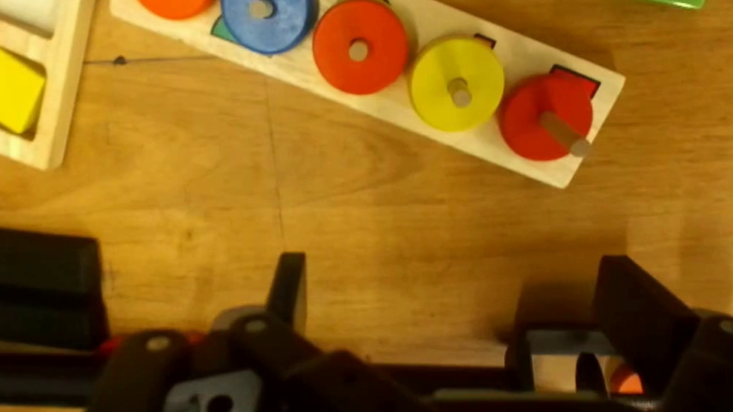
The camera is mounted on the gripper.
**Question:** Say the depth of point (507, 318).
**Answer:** 285mm from the camera.

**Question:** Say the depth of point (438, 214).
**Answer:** 267mm from the camera.

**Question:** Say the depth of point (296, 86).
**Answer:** 249mm from the camera.

